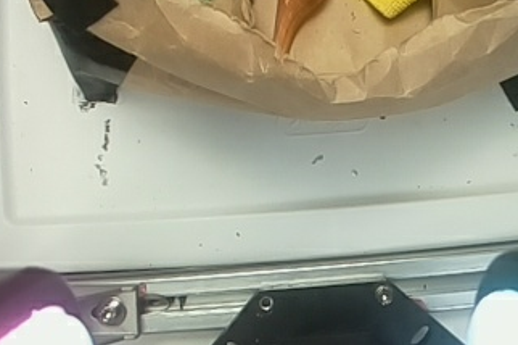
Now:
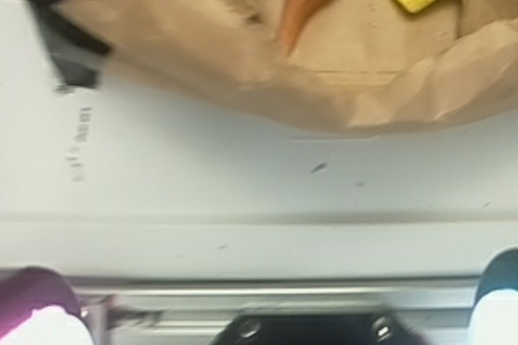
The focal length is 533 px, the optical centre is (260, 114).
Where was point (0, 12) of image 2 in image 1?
[27, 40]
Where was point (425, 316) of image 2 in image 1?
[422, 284]
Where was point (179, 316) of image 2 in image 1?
[203, 298]
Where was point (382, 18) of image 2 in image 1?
[363, 24]
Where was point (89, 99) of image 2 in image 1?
[109, 112]
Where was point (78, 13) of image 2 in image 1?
[104, 33]
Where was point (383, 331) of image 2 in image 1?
[385, 296]
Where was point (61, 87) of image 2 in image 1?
[85, 103]
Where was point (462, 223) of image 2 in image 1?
[447, 199]
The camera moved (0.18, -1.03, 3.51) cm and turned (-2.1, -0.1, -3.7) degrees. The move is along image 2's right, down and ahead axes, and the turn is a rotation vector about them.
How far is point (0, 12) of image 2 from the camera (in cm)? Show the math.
In image 1: (27, 40)
Lens distortion: too large to triangulate
Depth by eye ≈ 27.2 cm
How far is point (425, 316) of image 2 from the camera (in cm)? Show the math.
In image 1: (422, 284)
Lens distortion: small
Without the rotation = (422, 284) rotated by (2.1, 0.1, 3.7) degrees = (411, 273)
Disparity in y = 273 − 316 = -43 px
Pixels from centre = 273 − 114 = 159 px
Depth = (focal length × move down − pixels from centre × move ahead) ÷ disparity = (533 × (-1.03) − 159 × 3.51) ÷ (-43) = (-548.99 − 558.09) ÷ (-43) = -1107.08 ÷ (-43) = 25.7 cm
